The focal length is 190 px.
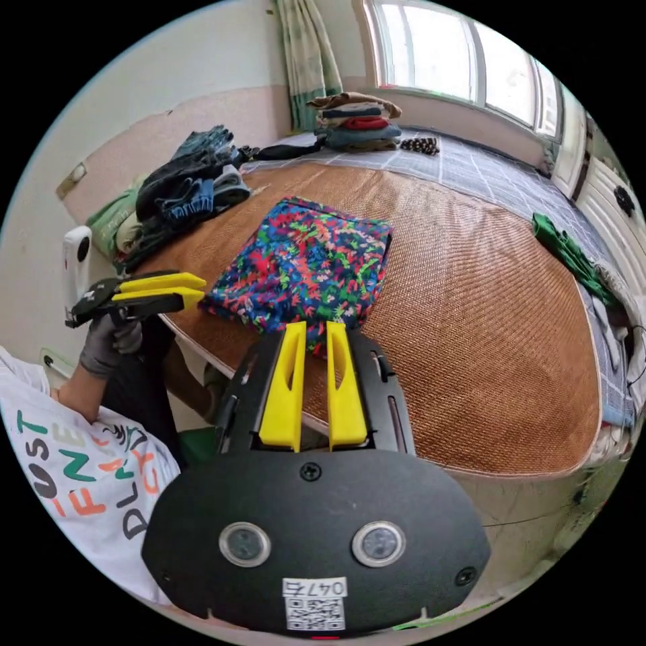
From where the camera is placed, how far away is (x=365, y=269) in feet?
0.832

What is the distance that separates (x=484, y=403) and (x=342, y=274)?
24.9 centimetres

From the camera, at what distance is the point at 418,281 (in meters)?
0.261

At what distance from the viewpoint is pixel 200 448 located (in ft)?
1.182

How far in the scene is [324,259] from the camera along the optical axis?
0.878 ft

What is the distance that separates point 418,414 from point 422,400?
0.057ft

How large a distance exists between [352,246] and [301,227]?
102 millimetres

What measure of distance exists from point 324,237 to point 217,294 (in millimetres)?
188

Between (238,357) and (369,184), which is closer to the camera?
(238,357)

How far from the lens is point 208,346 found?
0.806ft

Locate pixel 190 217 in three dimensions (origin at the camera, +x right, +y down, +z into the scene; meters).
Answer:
(-0.360, -0.296, 0.382)

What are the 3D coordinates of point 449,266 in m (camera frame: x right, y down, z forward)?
(0.210, -0.105, 0.271)

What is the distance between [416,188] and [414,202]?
106 millimetres

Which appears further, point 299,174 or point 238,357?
point 299,174

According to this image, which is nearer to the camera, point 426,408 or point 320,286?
point 426,408

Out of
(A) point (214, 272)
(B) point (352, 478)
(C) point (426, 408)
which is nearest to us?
(B) point (352, 478)

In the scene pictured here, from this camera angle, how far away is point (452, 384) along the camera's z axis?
0.188 meters

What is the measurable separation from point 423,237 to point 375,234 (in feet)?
0.357

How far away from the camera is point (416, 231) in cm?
31.9

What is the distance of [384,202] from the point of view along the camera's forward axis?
14.94 inches

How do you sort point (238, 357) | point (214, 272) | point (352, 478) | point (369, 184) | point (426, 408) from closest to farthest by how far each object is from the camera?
point (352, 478)
point (426, 408)
point (238, 357)
point (214, 272)
point (369, 184)

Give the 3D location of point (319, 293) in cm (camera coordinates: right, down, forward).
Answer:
(-0.7, -4.5, 24.1)

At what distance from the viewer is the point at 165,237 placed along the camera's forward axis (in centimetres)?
41.1
